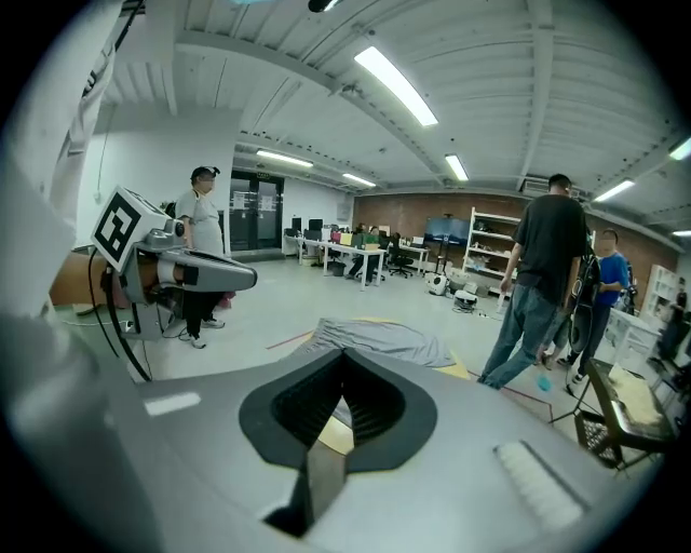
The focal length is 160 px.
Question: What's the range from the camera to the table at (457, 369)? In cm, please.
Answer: approx. 43.8cm

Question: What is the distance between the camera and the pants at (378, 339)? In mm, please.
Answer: approx. 607mm

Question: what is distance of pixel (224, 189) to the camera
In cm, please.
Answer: approx. 186.7cm

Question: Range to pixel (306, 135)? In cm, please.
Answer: approx. 254.1cm

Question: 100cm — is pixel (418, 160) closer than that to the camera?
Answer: no

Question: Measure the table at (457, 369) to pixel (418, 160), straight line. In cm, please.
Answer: approx. 362.6cm

